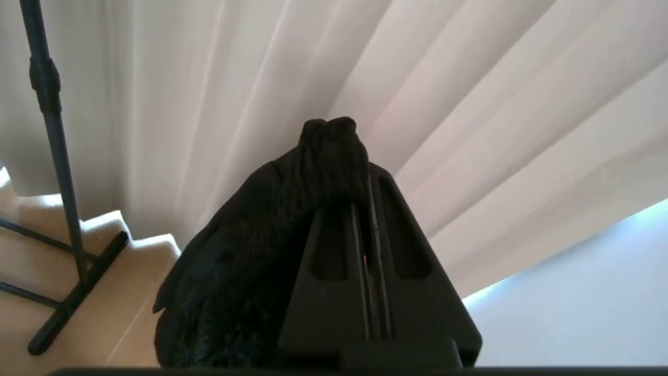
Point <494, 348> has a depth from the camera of 82 cm.
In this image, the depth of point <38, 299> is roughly 98 cm.
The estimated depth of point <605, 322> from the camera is 61 cm.
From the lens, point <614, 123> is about 54 cm away.
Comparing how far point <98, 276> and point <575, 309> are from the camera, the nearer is point <575, 309>.
